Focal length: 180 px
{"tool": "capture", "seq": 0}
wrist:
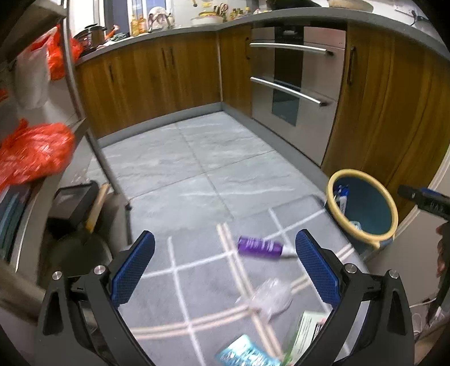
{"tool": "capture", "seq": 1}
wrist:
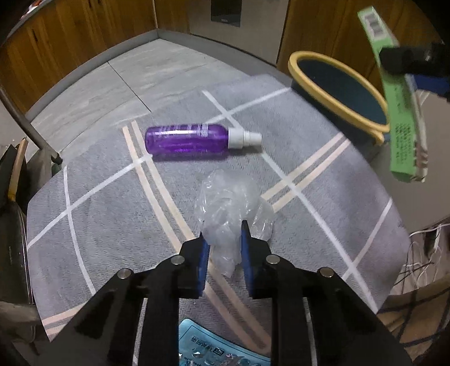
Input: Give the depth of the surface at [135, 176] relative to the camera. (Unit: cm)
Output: ~18.1 cm
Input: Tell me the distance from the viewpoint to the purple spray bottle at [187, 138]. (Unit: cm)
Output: ~17.3 cm
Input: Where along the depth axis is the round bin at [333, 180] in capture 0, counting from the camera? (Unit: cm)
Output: ~43.4 cm
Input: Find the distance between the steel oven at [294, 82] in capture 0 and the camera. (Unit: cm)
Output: ~65.4 cm
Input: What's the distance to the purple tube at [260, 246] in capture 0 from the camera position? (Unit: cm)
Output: ~32.2 cm
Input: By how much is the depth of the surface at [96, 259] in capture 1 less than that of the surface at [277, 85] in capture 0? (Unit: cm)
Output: 57.1 cm
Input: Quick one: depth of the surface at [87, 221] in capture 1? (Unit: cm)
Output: ~15.3 cm
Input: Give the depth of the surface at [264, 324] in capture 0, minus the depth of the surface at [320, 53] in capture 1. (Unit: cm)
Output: -13.0 cm
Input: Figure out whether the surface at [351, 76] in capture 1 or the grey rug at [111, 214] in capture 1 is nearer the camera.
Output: The grey rug at [111, 214] in capture 1
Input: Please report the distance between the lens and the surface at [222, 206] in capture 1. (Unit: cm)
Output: ~12.7 cm
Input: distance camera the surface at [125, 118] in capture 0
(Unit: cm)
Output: ~116.0 cm
